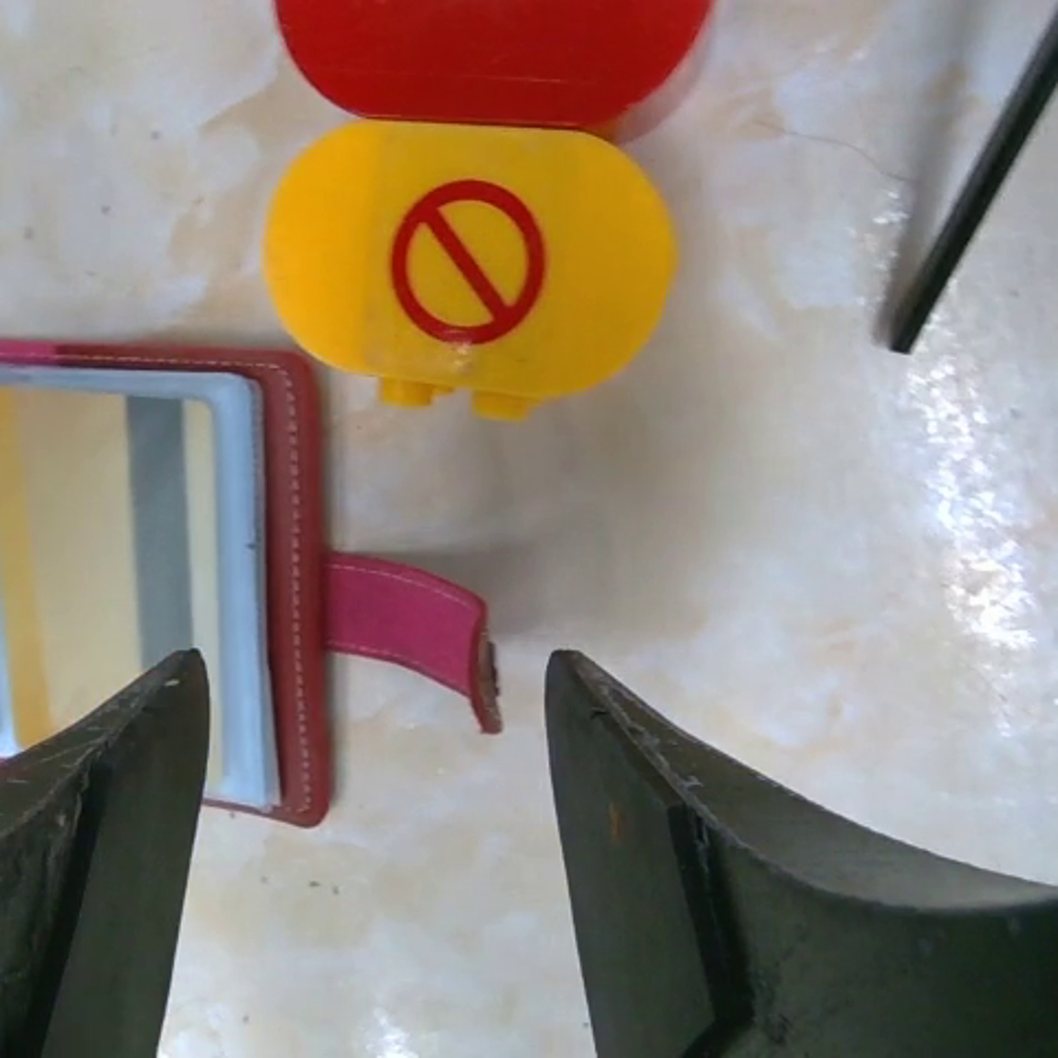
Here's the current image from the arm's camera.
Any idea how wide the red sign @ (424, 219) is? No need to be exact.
Approximately 2 centimeters.
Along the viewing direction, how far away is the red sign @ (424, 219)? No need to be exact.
Approximately 14 centimeters.
